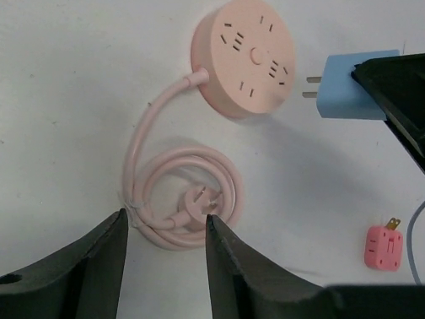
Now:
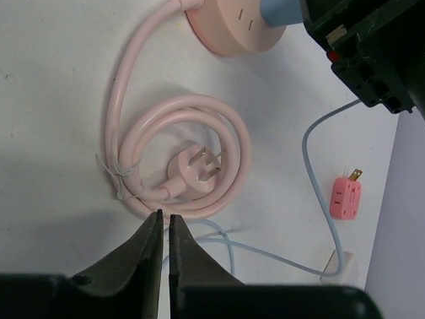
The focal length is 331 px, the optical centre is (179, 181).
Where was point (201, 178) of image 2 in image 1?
[204, 212]
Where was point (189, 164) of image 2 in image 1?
[194, 201]
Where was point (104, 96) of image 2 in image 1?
[126, 147]
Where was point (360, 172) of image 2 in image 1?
[398, 221]
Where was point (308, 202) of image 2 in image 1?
[335, 247]
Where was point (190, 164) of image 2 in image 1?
[195, 200]
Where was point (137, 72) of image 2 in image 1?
[153, 130]
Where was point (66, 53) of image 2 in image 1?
[99, 117]
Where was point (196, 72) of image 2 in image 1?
[206, 128]
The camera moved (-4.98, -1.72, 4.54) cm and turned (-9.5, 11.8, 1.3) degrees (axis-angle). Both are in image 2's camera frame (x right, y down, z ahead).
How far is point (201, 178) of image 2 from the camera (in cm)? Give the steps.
Same point in image 1: (204, 212)
Lens distortion: small
Without the rotation = (204, 212) rotated by (9.5, -11.8, -1.3) degrees = (135, 157)
Disparity in x = 135 − 201 = -66 px
Pixels from centre = 135 − 179 = -44 px
Depth = (focal length × move right − pixels from centre × move ahead) / disparity = (331 × (-4.98) − (-44) × 4.54) / (-66) = (-1648.38 − (-199.76)) / (-66) = -1448.62 / (-66) = 21.9 cm
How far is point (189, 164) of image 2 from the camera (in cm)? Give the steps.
Same point in image 1: (194, 201)
Lens distortion: small
Without the rotation = (194, 201) rotated by (9.5, -11.8, -1.3) degrees = (125, 146)
Disparity in x = 125 − 189 = -64 px
Pixels from centre = 125 − 179 = -54 px
Depth = (focal length × move right − pixels from centre × move ahead) / disparity = (331 × (-4.98) − (-54) × 4.54) / (-64) = (-1648.38 − (-245.16)) / (-64) = -1403.22 / (-64) = 21.9 cm
